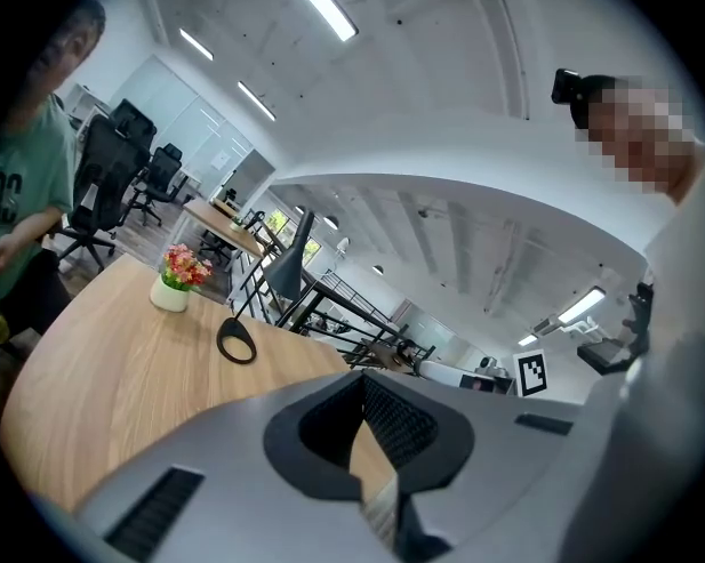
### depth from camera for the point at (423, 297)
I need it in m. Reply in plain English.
The camera is separated from the point at (423, 297) by 5.70m.

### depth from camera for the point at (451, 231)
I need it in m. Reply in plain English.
The camera is separated from the point at (451, 231) by 3.17m.

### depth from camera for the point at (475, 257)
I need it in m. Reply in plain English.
The camera is separated from the point at (475, 257) by 3.21m.

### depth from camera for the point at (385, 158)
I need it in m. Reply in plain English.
The camera is separated from the point at (385, 158) by 1.67m.

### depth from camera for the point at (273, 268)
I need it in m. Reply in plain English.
The camera is separated from the point at (273, 268) by 0.47m.

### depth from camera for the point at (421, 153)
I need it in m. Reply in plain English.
The camera is separated from the point at (421, 153) by 1.39m.

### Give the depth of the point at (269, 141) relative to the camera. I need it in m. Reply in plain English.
The distance from the camera to the point at (269, 141) is 3.53m.

